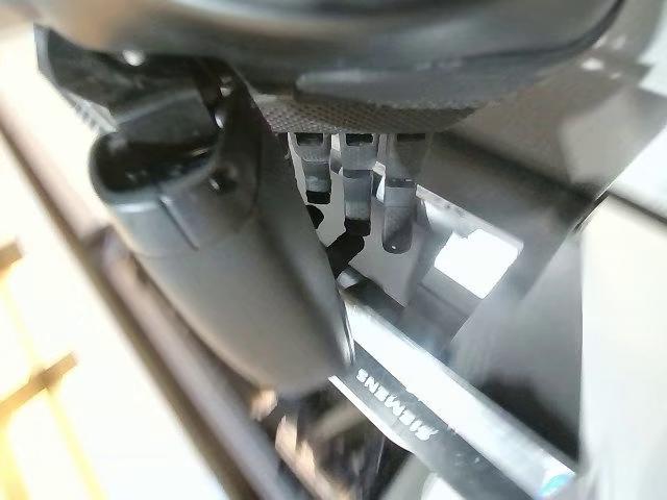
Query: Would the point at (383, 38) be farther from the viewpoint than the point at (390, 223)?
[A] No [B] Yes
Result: A
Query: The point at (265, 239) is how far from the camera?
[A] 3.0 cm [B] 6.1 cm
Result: B
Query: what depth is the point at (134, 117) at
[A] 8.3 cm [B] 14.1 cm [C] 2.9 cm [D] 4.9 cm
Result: D
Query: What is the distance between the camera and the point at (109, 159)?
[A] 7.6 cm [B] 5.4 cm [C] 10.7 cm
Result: B
